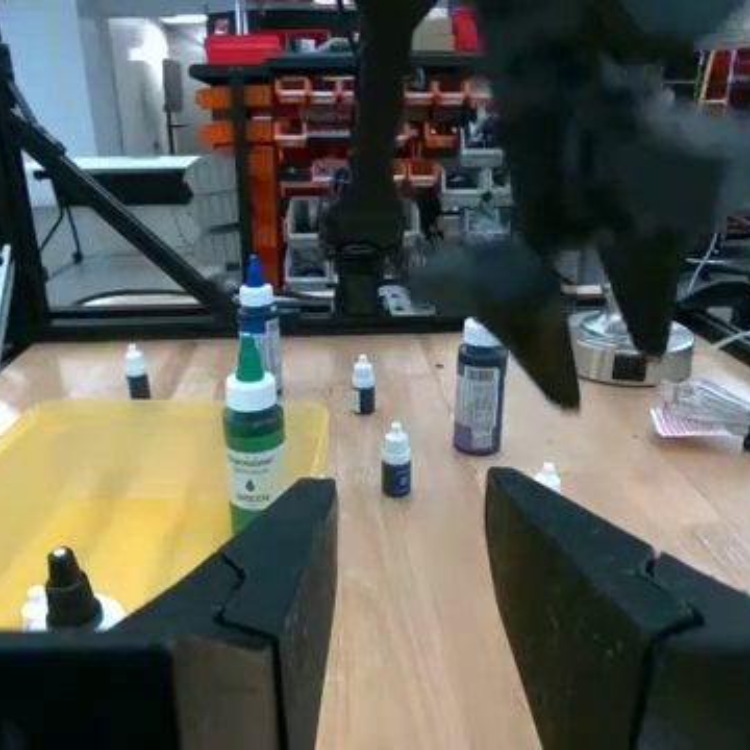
| the purple bottle at (480, 386) z-depth | 46.3 centimetres |
| end effector tip to the green bottle at (253, 413) distance | 26.1 centimetres |
| the yellow tray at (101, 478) forward separation from the fingertips along the gripper's pointing direction | 28.8 centimetres |
| the purple bottle at (480, 386) lateral displacement from the jaws | 8.0 centimetres to the right |
